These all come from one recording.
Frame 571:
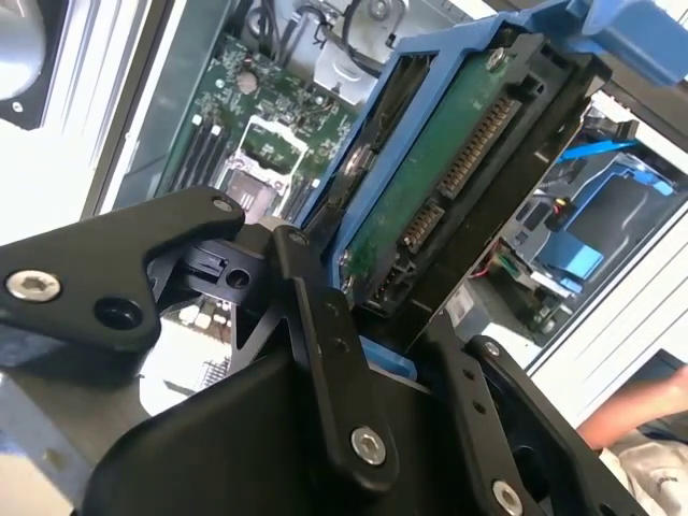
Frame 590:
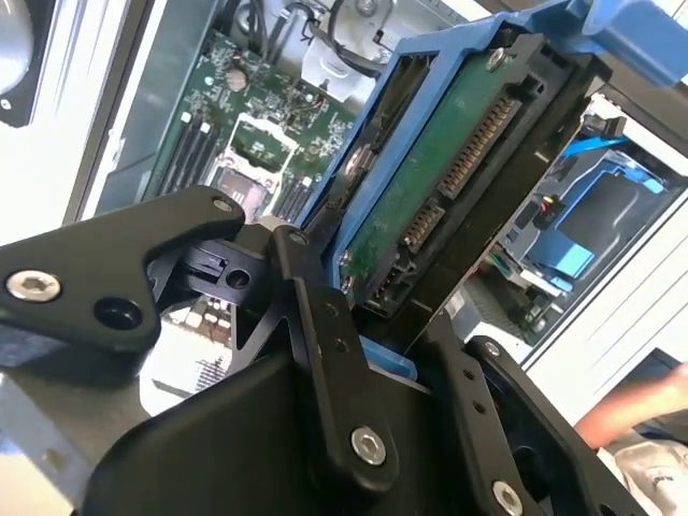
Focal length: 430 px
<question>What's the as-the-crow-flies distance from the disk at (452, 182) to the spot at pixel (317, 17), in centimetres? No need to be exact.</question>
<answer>30</answer>
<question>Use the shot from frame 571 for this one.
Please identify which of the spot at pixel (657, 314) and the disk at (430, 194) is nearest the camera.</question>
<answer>disk at (430, 194)</answer>
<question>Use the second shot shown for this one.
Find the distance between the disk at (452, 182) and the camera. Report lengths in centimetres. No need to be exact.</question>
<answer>10</answer>
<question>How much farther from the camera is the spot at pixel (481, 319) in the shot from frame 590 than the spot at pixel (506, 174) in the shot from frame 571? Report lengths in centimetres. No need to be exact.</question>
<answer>29</answer>
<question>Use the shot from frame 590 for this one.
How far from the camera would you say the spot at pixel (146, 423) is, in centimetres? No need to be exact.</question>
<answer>6</answer>
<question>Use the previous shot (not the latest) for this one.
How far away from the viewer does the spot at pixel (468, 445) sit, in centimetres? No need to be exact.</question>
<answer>8</answer>
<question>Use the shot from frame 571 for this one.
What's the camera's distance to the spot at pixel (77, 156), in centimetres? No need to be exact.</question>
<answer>49</answer>
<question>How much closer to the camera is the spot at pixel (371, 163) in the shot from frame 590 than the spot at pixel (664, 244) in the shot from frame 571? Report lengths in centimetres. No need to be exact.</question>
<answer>21</answer>
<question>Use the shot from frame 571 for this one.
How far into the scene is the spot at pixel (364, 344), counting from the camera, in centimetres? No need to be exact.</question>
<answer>11</answer>
